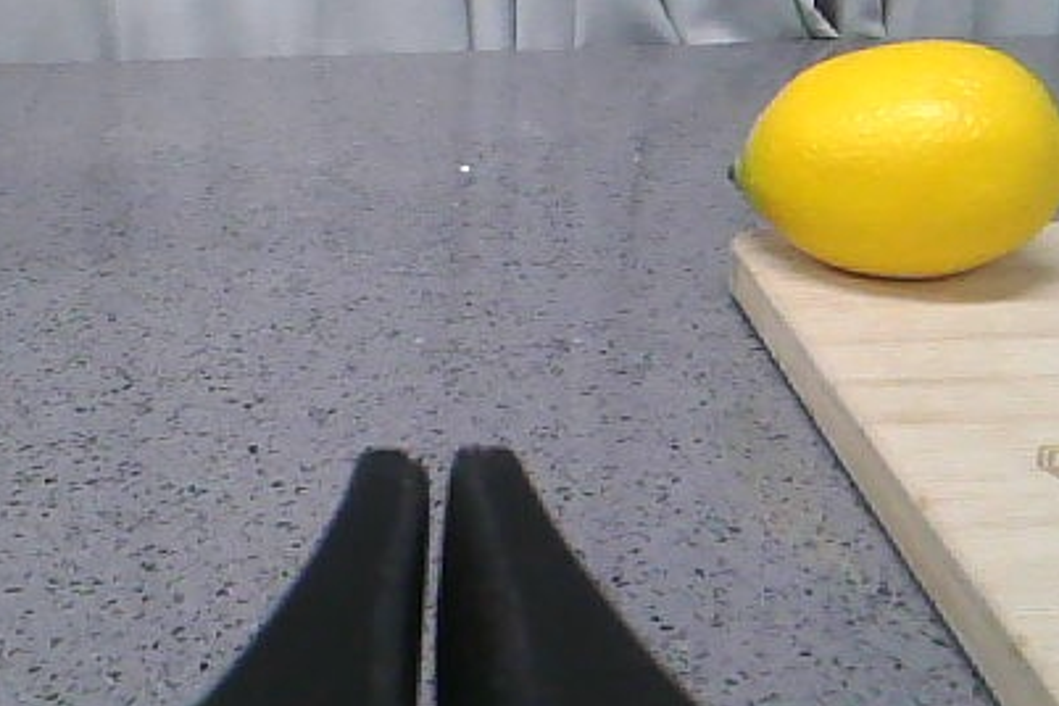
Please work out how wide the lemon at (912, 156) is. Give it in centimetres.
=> 7.5 cm
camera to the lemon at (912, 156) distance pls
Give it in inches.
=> 13.5 in
